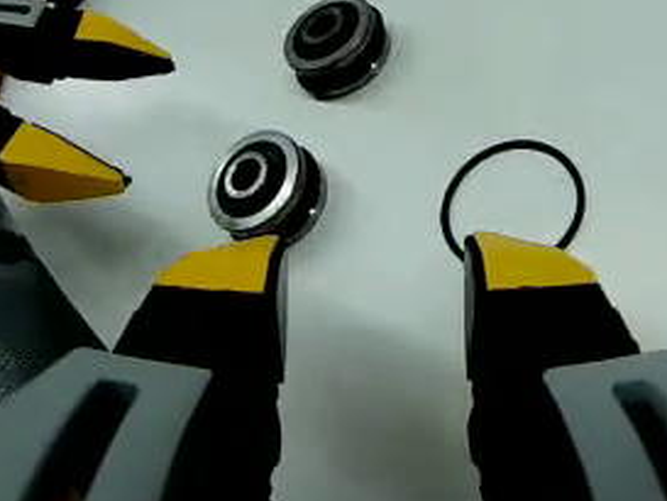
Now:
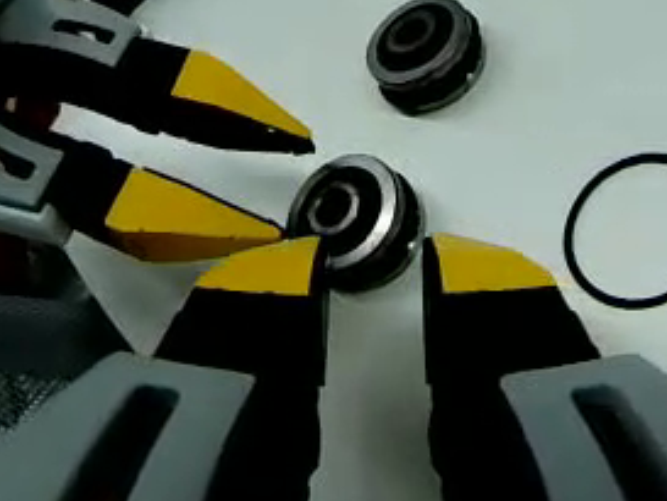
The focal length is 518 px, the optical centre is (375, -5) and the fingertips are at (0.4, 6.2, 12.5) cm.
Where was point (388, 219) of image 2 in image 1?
[290, 187]
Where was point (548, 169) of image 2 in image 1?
[435, 149]
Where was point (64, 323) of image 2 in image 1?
[15, 289]
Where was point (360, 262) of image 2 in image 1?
[262, 224]
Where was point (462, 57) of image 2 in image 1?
[365, 48]
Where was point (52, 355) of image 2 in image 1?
[4, 318]
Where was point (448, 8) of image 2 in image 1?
[356, 5]
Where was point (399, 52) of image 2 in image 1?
[311, 43]
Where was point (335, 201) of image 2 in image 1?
[247, 170]
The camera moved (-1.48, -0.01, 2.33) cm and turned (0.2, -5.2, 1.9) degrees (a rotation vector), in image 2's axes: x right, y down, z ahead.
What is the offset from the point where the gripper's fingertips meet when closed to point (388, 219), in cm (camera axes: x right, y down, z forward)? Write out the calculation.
Same point in image 1: (290, 187)
Lens distortion: too large to triangulate
Depth ≈ 13.6 cm
Right of the camera ≈ 0.4 cm
Down from the camera ≈ 6.3 cm
From the fingertips = (right, down, depth) - fingertips = (0.4, 6.3, 13.6) - (0.4, 6.2, 12.5) = (0.0, 0.1, 1.1) cm
Between the fingers? maybe
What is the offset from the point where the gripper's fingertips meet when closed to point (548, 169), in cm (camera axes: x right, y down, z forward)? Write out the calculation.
Same point in image 1: (435, 149)
Lens distortion: too large to triangulate
Depth ≈ 14.1 cm
Right of the camera ≈ 5.1 cm
Down from the camera ≈ 5.2 cm
From the fingertips = (right, down, depth) - fingertips = (5.1, 5.2, 14.1) - (0.4, 6.2, 12.5) = (4.7, -1.0, 1.6) cm
Between the fingers? no
